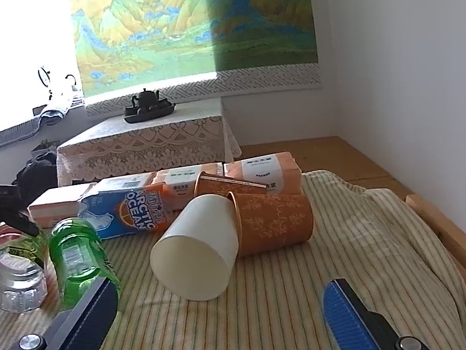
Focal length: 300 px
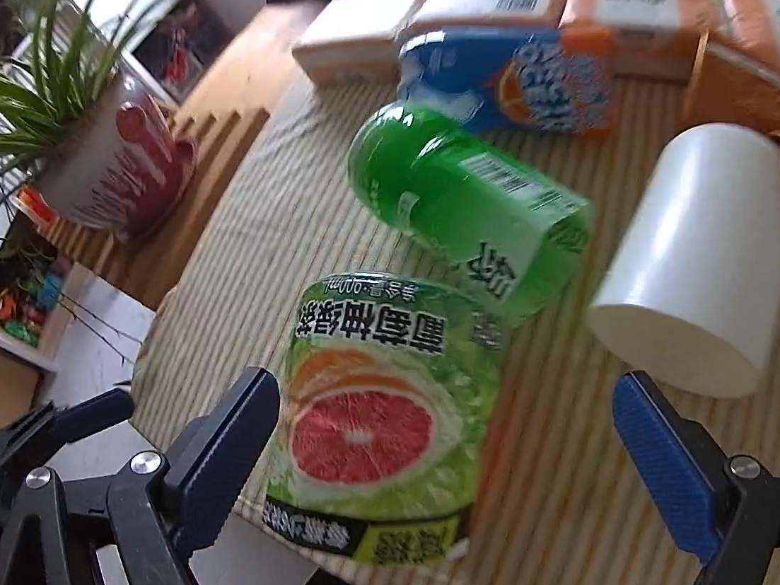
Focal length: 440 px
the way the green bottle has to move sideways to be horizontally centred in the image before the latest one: right.
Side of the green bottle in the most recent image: right.
